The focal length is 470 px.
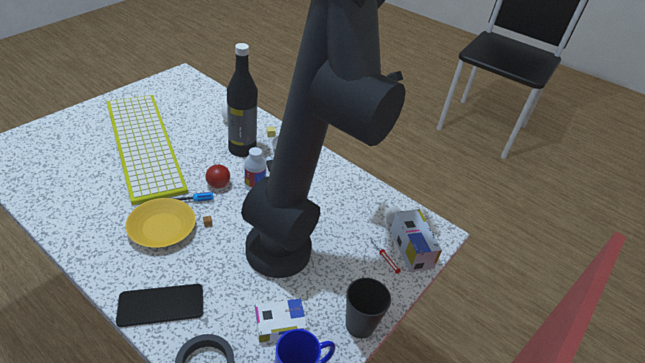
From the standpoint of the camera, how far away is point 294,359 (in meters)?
0.844

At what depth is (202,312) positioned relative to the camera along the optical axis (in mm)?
896

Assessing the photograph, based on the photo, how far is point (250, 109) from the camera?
3.818 ft

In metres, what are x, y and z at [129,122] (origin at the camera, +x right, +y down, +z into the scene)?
(-0.529, -0.161, 1.289)

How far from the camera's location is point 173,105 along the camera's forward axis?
4.579 feet

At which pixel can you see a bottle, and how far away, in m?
(242, 106), 1.148 m

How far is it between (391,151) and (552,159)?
905 millimetres

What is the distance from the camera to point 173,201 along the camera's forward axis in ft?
3.552

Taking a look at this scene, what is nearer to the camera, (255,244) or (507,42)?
(255,244)

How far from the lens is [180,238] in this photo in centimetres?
100.9

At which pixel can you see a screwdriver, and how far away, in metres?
(388, 258), 1.034 metres

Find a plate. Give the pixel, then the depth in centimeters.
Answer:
[160, 222], 105.2 centimeters

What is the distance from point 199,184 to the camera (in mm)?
1163

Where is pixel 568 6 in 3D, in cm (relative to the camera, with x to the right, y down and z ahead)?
(122.0, -86.7, 232.9)

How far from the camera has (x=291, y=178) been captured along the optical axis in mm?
858

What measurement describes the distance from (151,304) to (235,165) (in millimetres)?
444

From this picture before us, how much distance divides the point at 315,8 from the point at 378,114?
0.190 metres

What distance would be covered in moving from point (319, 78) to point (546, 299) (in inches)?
61.74

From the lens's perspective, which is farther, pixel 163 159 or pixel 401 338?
pixel 401 338

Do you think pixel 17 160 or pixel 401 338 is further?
pixel 401 338
